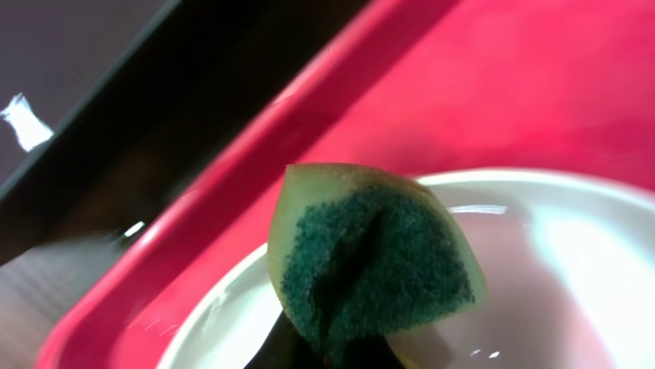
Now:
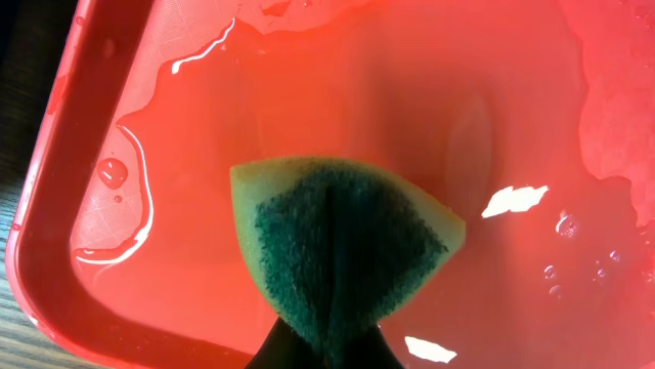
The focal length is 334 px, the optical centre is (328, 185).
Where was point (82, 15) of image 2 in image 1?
[282, 102]
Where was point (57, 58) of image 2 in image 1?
[218, 127]
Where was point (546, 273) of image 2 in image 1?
out of view
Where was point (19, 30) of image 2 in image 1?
[196, 88]
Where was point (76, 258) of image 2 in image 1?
[120, 352]
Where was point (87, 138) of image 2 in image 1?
[207, 224]
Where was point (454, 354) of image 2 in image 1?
out of view
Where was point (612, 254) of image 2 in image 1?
out of view
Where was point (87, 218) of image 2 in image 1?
[157, 310]
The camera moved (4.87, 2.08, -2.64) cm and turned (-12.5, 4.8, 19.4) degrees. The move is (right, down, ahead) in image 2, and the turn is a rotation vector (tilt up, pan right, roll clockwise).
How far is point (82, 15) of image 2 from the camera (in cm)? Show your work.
In image 1: (282, 102)
Lens distortion: small
Without the rotation = (282, 102) rotated by (12.5, -4.8, -19.4) degrees = (208, 46)
Shift in x = 208 - 82 = 126 px
Pixels from centre = 208 - 328 = -120 px
Depth = (focal length * move right - pixels from centre * move ahead) / shift = (334 * 4.87 - (-120) * (-2.64)) / 126 = (1626.58 - 316.8) / 126 = 1309.78 / 126 = 10.4 cm
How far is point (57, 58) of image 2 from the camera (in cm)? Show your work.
In image 1: (218, 127)
Lens distortion: small
Without the rotation = (218, 127) rotated by (12.5, -4.8, -19.4) degrees = (152, 95)
Shift in x = 152 - 57 = 95 px
Pixels from centre = 152 - 328 = -176 px
Depth = (focal length * move right - pixels from centre * move ahead) / shift = (334 * 4.87 - (-176) * (-2.64)) / 95 = (1626.58 - 464.64) / 95 = 1161.94 / 95 = 12.2 cm
